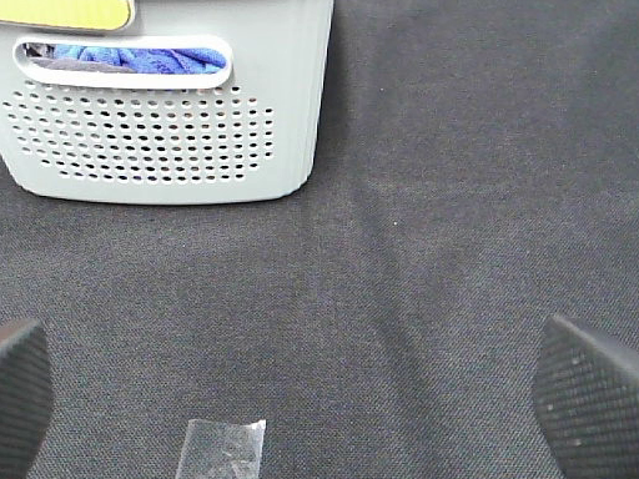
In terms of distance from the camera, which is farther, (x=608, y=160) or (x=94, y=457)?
(x=608, y=160)

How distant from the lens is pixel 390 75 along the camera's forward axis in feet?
1.906

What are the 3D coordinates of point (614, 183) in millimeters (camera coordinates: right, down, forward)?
(237, -45, 508)

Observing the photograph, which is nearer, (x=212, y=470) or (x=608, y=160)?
(x=212, y=470)

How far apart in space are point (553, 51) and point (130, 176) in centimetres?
43.3

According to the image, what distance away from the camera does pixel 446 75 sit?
58.5 centimetres

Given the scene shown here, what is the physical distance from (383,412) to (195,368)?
0.119 metres

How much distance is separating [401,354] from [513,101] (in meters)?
0.285

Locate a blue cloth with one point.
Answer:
(141, 55)

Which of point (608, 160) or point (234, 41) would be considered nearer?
point (234, 41)

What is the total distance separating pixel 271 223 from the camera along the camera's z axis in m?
0.465

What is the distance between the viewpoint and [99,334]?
15.83 inches

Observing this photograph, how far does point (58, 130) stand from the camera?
39.3 cm

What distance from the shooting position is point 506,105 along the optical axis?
56.2cm

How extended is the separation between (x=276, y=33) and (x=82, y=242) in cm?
21.9

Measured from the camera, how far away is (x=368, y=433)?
0.374 metres

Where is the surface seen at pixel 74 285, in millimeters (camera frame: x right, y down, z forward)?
(-170, 31, 424)

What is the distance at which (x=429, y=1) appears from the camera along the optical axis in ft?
2.170
